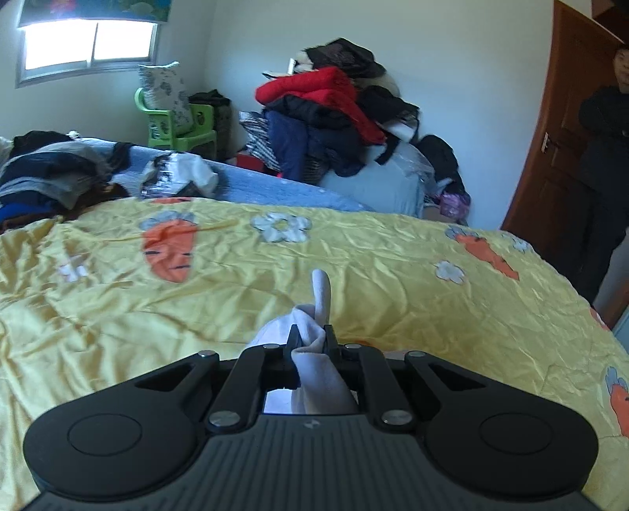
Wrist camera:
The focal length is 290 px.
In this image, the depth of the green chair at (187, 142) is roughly 1.54 meters.
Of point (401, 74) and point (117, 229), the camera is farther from point (401, 74).
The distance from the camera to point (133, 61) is 1.40 meters.
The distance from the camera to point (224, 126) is 2.07 meters.
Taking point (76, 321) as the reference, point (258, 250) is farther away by 0.18 meters.
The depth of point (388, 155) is 1.41 meters.
